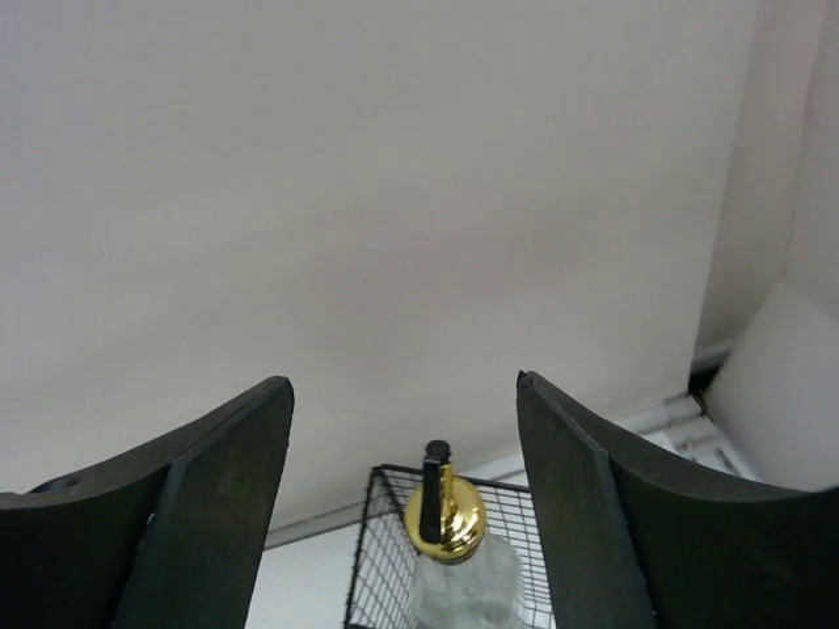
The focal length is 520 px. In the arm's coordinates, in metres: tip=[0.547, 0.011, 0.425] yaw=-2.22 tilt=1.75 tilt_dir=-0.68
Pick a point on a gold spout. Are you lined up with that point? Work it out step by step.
Gold spout: at (446, 519)
Going straight down, the gripper lands at: (459, 547)
Gap right in the image ≈ -0.003 m
Gap up in the image ≈ 0.005 m
Image right, in the arm's axes = (cos(yaw), sin(yaw)) = (cos(-2.22), sin(-2.22)) = (-0.605, -0.797)
Image up, in the arm's axes = (-sin(yaw), cos(yaw)) = (0.797, -0.605)
Move = gap right × image right + gap up × image up = -0.003 × (-0.605, -0.797) + 0.005 × (0.797, -0.605) = (0.006, -0.001) m
Goal = tip + move = (0.547, 0.011) + (0.006, -0.001) = (0.553, 0.010) m
Length of the move = √(0.006² + (-0.001)²) = 0.006 m
Lined up (within 0.02 m)? 0.006 < 0.02, so yes
